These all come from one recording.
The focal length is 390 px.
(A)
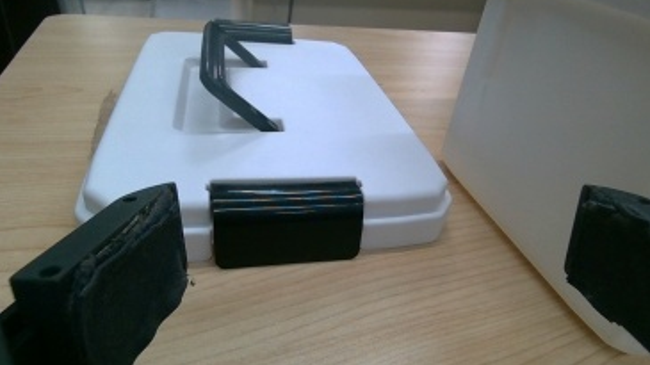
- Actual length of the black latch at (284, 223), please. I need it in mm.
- It's about 65 mm long.
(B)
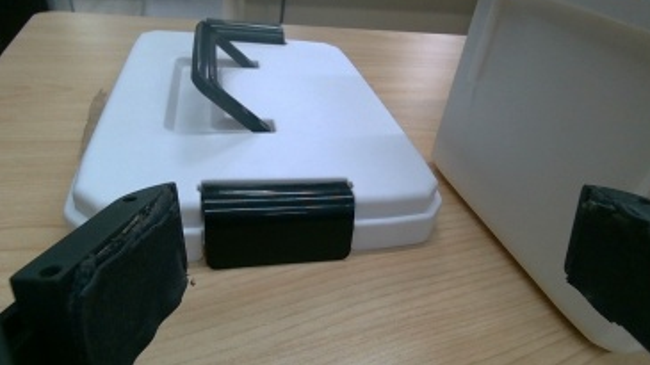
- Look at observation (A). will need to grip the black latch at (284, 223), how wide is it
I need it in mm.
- I'd put it at 37 mm.
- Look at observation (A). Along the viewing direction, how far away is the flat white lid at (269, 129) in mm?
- Roughly 214 mm.
